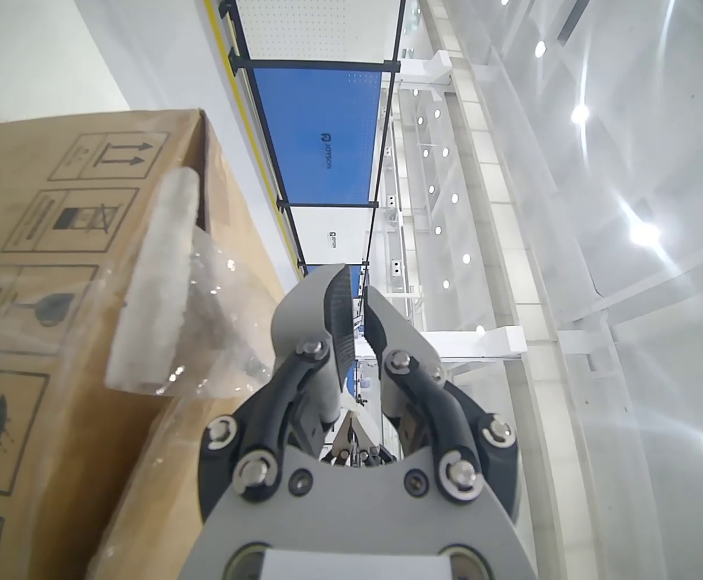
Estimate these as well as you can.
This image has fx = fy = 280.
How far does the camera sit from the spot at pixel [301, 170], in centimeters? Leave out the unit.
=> 273.6
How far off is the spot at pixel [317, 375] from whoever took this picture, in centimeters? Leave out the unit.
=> 8.6
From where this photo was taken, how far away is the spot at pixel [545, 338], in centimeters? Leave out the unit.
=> 399.2
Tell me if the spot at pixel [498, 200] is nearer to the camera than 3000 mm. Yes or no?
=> No.
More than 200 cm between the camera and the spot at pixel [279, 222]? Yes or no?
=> Yes.
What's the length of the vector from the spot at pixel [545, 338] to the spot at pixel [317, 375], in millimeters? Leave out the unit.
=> 4941
